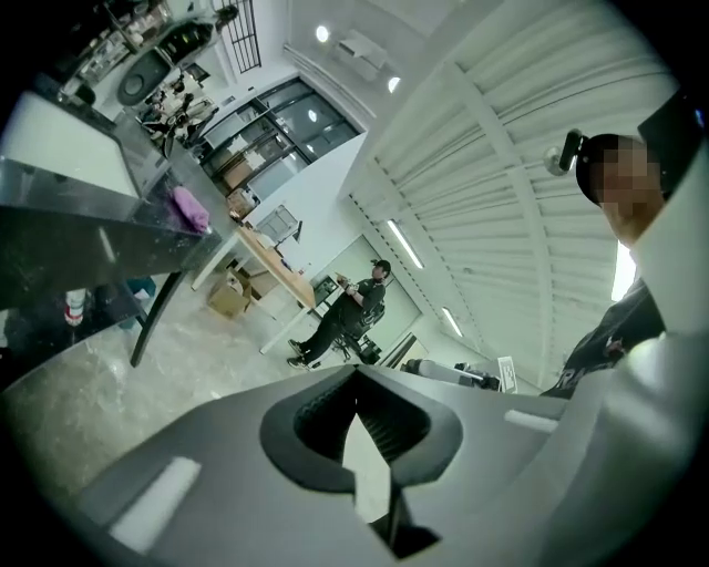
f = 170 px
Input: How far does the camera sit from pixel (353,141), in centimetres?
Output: Looks like 384.7 centimetres.
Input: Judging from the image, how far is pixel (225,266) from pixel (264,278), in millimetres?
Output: Just about 696 millimetres.
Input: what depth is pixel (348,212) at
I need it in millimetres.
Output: Approximately 4246 millimetres.
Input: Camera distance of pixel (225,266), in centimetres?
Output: About 206.0 centimetres from the camera.
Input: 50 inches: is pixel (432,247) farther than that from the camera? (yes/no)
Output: yes
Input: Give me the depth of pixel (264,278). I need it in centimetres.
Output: Pixel (264,278) sits about 265.9 centimetres away.
